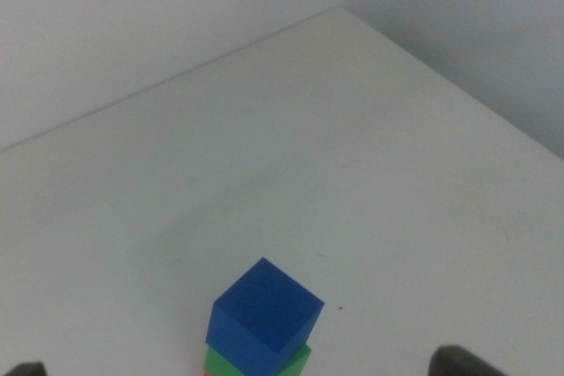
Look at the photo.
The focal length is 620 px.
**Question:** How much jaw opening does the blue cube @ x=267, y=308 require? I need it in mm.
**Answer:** 55 millimeters

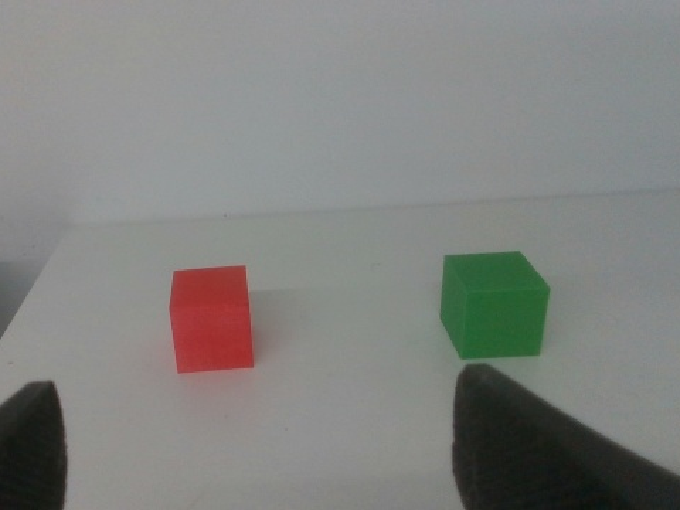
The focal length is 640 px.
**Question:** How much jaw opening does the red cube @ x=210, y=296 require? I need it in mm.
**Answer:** 47 millimeters

